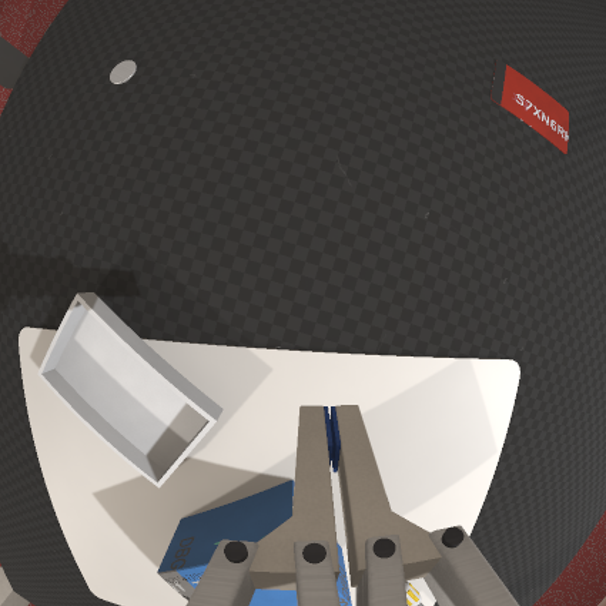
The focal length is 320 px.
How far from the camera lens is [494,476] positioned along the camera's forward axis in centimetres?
20.7

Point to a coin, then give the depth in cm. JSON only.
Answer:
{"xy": [123, 72], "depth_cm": 17.5}

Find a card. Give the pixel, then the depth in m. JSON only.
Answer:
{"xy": [531, 104], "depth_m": 0.187}

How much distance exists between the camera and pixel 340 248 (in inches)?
7.55

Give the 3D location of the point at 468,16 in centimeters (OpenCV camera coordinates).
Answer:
(14.8, -26.1, 18.1)

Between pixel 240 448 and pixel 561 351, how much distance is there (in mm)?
261

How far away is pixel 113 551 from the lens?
0.201m

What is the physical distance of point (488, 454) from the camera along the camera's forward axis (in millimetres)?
203

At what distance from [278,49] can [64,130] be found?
0.570ft

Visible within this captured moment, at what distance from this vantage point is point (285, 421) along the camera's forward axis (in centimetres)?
19.6

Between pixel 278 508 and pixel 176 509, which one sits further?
pixel 176 509

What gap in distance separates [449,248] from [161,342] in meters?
0.195

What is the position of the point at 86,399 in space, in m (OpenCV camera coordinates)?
(-0.157, 0.068, 0.188)

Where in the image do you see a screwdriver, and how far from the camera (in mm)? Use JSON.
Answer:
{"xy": [415, 601], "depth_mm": 196}

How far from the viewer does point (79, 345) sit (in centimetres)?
18.5

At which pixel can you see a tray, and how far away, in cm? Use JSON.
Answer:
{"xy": [126, 389], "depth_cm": 18.8}

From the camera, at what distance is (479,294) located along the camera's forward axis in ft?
0.644

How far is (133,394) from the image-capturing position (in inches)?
7.43

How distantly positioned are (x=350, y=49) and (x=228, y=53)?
87 mm
